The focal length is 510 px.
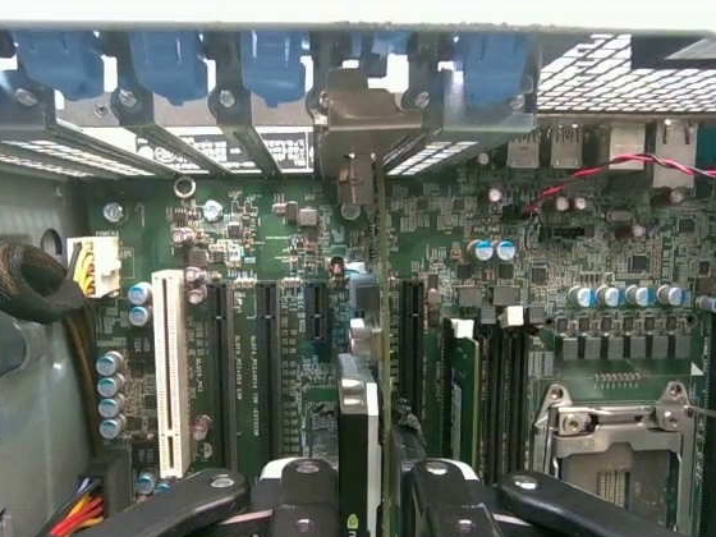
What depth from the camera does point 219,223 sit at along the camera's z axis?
0.213 meters

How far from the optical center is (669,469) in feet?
0.775

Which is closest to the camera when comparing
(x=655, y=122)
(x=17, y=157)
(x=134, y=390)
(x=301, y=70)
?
(x=301, y=70)

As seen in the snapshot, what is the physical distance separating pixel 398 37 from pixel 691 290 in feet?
0.664

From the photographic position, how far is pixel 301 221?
213 mm

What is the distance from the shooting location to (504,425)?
22.7cm

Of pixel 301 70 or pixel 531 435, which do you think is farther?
pixel 531 435

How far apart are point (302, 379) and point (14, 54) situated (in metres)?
0.159

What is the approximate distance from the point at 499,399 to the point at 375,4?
194 mm

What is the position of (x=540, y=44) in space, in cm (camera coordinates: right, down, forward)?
(3.8, -4.7, 10.7)

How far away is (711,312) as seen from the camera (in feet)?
0.756

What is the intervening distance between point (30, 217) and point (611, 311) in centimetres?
24.1

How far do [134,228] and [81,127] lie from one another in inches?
4.07

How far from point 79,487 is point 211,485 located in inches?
5.14

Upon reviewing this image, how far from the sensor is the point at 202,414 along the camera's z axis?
0.217 m

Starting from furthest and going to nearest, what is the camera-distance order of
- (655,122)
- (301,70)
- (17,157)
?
(655,122) → (17,157) → (301,70)

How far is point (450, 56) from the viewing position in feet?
0.346

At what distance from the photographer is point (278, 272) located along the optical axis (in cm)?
21.6

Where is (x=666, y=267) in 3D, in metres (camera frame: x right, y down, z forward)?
(0.138, 0.000, 0.230)

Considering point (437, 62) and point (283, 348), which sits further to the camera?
point (283, 348)

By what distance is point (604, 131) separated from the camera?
200 millimetres

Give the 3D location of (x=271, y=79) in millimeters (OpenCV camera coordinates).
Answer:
(-17, -36, 95)
